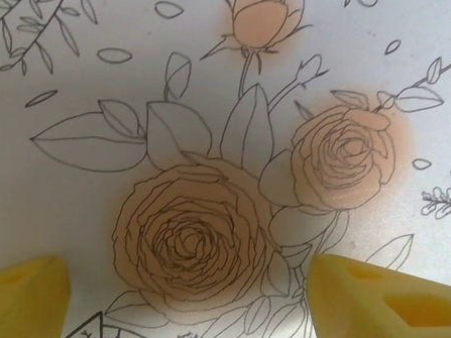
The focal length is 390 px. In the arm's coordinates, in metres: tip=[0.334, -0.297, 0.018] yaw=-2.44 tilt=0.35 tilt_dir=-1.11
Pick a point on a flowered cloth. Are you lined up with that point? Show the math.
Flowered cloth: at (4, 171)
Going straight down, the gripper lands at: (185, 268)
Offset right in the picture ~ -0.041 m
Offset up in the picture ~ 0.026 m
Picture right, in the arm's axes = (cos(yaw), sin(yaw)) = (cos(-2.44), sin(-2.44)) = (-0.764, -0.645)
Picture up, in the arm's axes = (-sin(yaw), cos(yaw)) = (0.645, -0.764)
Move = offset right * picture right + offset up * picture up = -0.041 * (-0.764, -0.645) + 0.026 * (0.645, -0.764) = (0.048, 0.007) m
New position = tip + move = (0.334, -0.297) + (0.048, 0.007) = (0.382, -0.290) m
Length of the move = sqrt(0.048**2 + 0.007**2) = 0.049 m
Lined up (within 0.02 m)? 0.049 >= 0.02, so no
